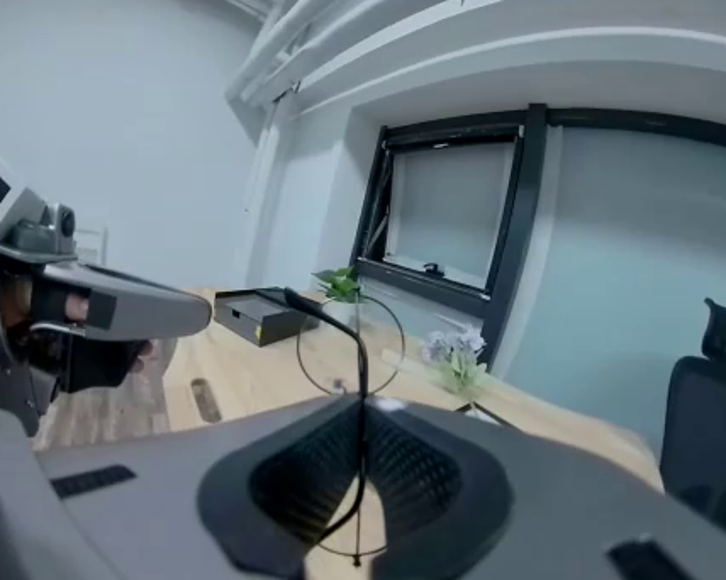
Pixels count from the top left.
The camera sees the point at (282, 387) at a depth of 18 inches.
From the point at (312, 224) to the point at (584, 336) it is 57 inches.
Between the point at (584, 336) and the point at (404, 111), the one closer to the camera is the point at (584, 336).
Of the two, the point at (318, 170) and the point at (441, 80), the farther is the point at (318, 170).
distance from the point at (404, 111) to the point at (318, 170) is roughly 24 inches
